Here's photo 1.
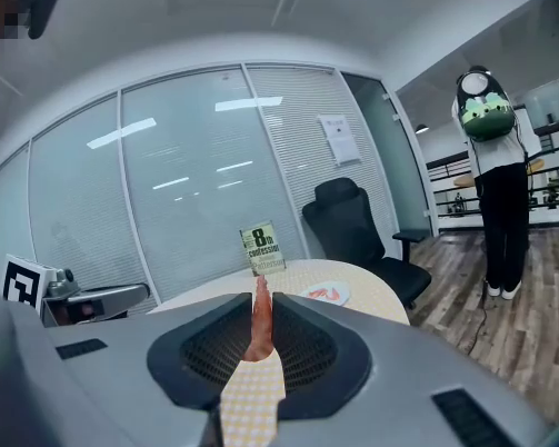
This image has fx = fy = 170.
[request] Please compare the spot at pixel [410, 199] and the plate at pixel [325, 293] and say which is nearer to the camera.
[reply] the plate at pixel [325, 293]
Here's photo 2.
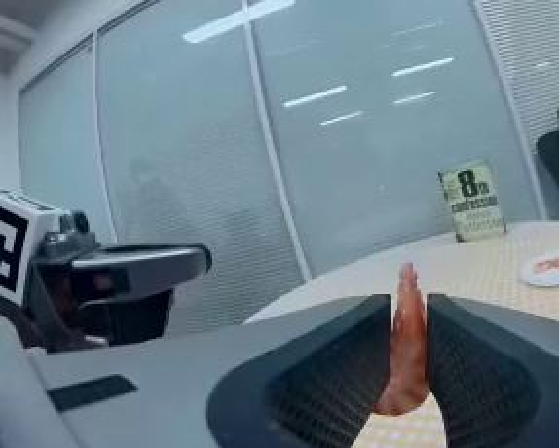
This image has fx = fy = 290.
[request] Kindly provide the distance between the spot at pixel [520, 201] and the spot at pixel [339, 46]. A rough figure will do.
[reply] around 1077 mm
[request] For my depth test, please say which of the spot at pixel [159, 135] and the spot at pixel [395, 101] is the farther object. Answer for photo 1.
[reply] the spot at pixel [395, 101]
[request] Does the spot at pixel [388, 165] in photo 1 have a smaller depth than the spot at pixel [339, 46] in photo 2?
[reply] nope
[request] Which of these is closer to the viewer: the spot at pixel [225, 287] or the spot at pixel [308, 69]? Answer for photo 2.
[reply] the spot at pixel [308, 69]
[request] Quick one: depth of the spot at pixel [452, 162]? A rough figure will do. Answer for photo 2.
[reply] around 1046 mm
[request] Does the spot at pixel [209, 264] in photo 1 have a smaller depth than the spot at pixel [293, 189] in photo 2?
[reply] yep
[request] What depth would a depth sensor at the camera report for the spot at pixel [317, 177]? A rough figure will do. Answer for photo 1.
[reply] around 1300 mm
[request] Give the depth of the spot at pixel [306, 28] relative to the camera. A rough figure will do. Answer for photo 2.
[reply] around 1192 mm
